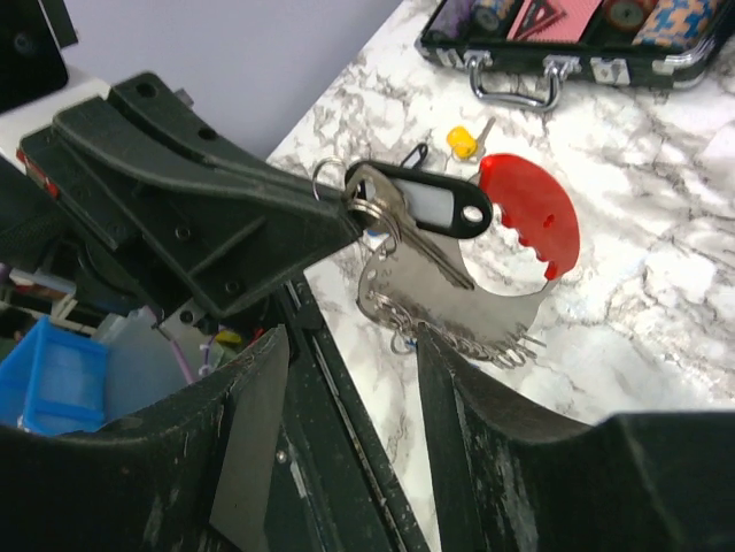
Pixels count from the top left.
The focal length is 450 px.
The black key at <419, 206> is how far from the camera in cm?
13.8 centimeters
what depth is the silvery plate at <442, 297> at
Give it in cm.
16.2 centimeters
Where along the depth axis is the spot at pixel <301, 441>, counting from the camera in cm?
44.5 centimeters
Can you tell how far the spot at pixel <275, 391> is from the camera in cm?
12.6 centimeters
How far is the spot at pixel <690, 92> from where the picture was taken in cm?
33.4 centimeters
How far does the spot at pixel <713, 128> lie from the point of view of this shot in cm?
31.5 centimeters
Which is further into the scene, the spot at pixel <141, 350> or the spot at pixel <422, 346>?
the spot at pixel <141, 350>
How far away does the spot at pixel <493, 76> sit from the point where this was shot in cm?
46.7 centimeters
